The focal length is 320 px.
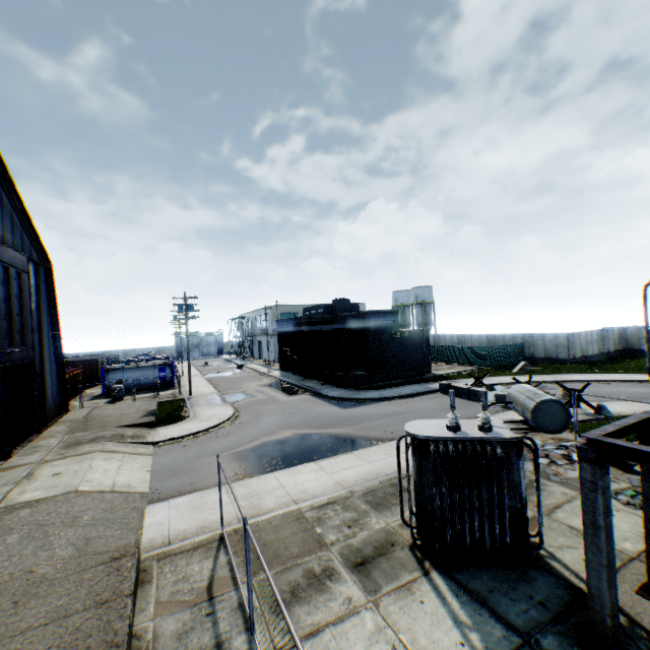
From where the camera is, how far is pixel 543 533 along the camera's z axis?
28.0 feet

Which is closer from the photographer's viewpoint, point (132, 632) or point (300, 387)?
point (132, 632)

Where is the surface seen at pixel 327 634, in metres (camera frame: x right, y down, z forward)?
(0.05, 5.83, 6.12)

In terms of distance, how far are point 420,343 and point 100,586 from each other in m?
32.4

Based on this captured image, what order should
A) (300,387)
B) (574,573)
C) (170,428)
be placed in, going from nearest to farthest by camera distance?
1. (574,573)
2. (170,428)
3. (300,387)

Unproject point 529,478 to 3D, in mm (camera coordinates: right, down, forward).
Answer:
(7192, 5408, 11422)

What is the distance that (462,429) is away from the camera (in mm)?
8289

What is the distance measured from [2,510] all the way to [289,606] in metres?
10.4

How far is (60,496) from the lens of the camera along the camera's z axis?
1125 centimetres

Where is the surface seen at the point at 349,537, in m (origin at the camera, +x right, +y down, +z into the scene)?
(0.68, 5.80, 8.86)

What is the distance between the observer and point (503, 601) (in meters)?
6.58

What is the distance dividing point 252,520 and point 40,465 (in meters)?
11.1

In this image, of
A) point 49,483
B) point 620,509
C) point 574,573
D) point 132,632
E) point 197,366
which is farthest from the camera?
point 197,366

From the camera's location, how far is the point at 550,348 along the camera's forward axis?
121ft

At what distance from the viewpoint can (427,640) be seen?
5887 mm

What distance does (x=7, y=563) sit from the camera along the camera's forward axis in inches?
313

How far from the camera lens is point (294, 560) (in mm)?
8141

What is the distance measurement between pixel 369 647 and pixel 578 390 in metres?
18.0

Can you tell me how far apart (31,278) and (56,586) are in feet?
64.6

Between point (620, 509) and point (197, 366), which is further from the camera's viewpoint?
point (197, 366)

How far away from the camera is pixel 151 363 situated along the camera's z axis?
36.4 meters

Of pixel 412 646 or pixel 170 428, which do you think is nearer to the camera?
pixel 412 646

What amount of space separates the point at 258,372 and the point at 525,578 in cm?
4222
